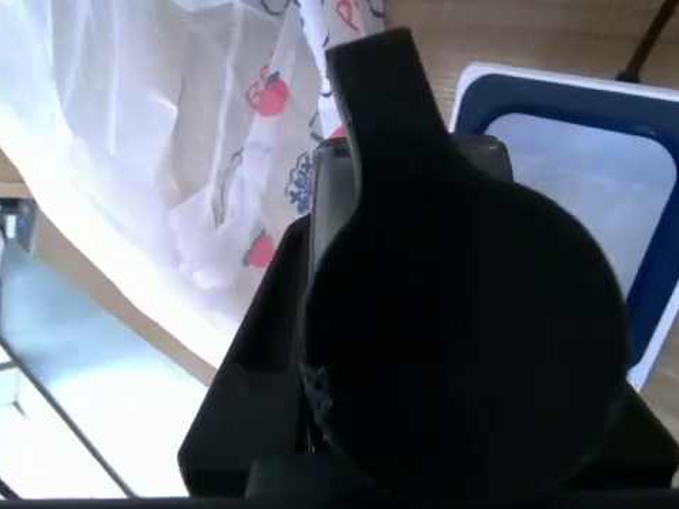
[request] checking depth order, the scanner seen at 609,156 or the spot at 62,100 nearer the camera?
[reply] the scanner seen at 609,156
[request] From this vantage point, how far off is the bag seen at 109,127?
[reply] 34.1 cm
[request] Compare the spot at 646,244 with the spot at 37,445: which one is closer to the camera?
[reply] the spot at 646,244
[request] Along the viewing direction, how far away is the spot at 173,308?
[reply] 25.6 cm
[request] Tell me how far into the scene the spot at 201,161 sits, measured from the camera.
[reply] 36.4 cm
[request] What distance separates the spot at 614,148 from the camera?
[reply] 13.9 cm
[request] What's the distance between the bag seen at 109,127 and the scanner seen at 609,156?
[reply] 32.7 cm
